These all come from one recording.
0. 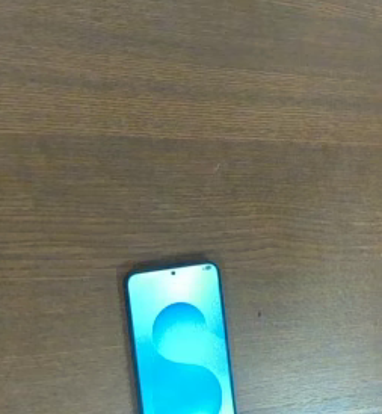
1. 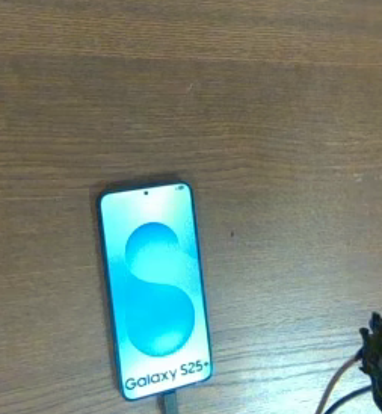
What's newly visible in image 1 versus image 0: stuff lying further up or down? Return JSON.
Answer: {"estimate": "down"}
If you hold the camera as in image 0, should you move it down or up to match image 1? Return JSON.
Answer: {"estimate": "down"}
